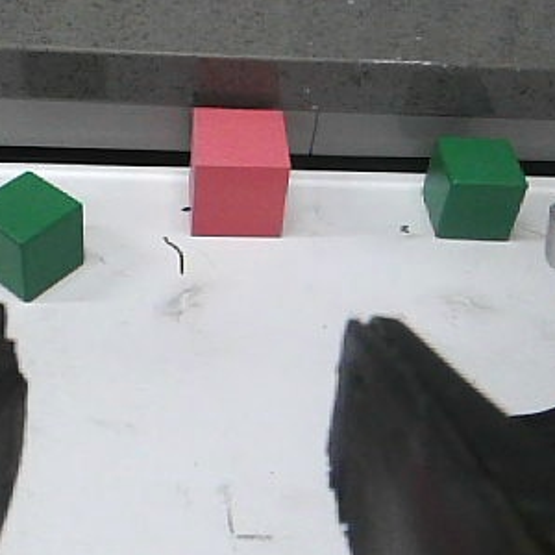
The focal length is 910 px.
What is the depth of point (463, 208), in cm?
58.0
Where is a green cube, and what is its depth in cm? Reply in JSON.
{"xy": [28, 224], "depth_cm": 51.8}
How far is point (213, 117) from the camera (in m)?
0.59
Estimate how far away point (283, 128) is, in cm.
57.9
